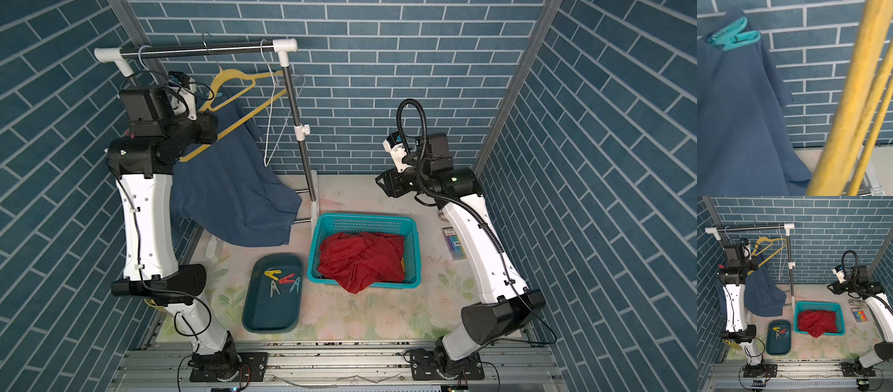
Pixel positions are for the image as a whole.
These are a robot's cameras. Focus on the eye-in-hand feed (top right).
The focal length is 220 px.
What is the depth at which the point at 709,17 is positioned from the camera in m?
0.355

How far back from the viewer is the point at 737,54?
23.1cm

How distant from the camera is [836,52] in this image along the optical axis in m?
0.420

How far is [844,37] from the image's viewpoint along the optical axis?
15.56 inches

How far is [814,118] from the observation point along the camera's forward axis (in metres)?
0.574

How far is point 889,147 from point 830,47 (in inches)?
15.22

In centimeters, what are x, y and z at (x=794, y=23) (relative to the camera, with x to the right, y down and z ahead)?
(-0.2, -12.0, 37.1)

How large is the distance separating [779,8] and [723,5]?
9.4 cm

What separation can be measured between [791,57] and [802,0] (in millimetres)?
112

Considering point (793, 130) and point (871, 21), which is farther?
point (793, 130)

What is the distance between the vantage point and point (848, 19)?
0.371 m

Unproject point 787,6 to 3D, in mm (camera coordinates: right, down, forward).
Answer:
(-14, -141, 347)

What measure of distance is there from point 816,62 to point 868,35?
14.29 inches

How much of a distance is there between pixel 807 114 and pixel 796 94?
7.8cm

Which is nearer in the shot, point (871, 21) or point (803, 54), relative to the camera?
point (871, 21)

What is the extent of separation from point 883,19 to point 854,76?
2.0cm

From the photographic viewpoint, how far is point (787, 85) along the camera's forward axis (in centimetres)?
47.8

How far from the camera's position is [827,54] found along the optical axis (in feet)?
1.384

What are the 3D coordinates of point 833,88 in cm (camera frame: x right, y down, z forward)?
(8.1, -2.1, 49.5)

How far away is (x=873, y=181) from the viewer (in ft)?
1.934

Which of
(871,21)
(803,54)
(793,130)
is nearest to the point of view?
(871,21)

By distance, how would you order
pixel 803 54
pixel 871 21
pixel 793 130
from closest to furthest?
pixel 871 21 < pixel 803 54 < pixel 793 130
